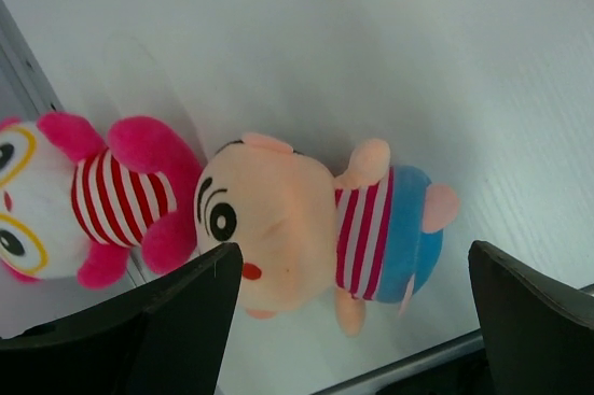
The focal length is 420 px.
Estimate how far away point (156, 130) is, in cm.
28.2
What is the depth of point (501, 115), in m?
0.293
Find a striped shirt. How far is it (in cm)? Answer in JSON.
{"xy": [119, 202], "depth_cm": 29.6}
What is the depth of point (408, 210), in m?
0.250
